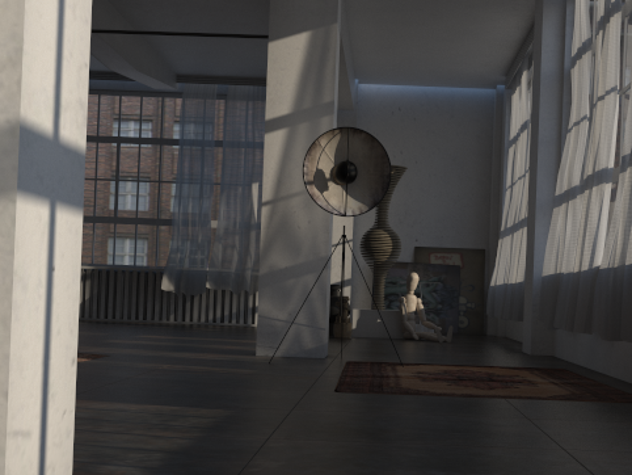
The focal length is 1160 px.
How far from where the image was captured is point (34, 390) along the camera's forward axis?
2004mm

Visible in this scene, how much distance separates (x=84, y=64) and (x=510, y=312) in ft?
39.8

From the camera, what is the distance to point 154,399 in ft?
18.7

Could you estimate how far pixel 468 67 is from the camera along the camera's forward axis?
56.1 feet

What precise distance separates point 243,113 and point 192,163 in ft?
3.77

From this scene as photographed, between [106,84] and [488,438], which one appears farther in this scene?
[106,84]

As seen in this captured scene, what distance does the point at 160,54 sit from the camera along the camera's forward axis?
17322mm

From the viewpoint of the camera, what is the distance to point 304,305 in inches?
392

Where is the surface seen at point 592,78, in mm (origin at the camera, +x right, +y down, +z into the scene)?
(2597, -1500, 10843)

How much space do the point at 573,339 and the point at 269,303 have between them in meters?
2.86

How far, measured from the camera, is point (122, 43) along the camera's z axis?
15115 millimetres

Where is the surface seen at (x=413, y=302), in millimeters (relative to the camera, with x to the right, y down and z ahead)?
(1289, 855, 15211)

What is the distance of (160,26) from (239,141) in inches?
143

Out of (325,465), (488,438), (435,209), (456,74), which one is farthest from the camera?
(435,209)

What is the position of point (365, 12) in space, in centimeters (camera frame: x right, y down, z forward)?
(60, -271, 1414)

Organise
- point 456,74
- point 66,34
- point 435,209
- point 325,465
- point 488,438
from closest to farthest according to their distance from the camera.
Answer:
1. point 66,34
2. point 325,465
3. point 488,438
4. point 456,74
5. point 435,209

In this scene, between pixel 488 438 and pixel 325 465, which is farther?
pixel 488 438

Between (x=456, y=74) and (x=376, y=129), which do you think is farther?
(x=376, y=129)

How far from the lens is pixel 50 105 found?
205 centimetres

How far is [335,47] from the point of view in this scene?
10056mm

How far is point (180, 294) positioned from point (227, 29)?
4.94m

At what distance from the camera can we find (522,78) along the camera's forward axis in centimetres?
1552

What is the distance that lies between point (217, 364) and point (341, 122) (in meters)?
10.4
